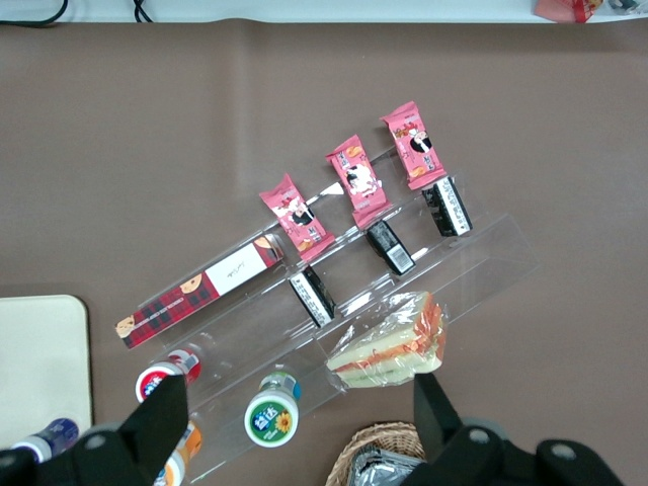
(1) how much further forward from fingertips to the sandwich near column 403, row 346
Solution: Around 23.3 cm.
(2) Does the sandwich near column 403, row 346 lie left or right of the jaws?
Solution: Right.
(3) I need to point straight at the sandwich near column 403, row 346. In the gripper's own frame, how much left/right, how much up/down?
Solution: Right 8.5 cm / down 8.2 cm.
